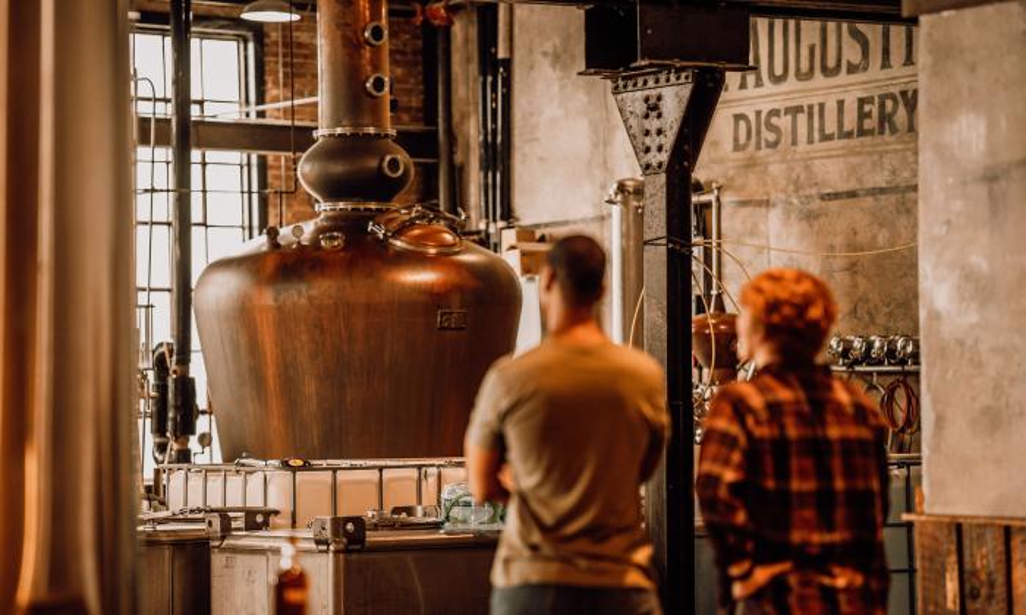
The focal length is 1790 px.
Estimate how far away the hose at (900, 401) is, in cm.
1180.9
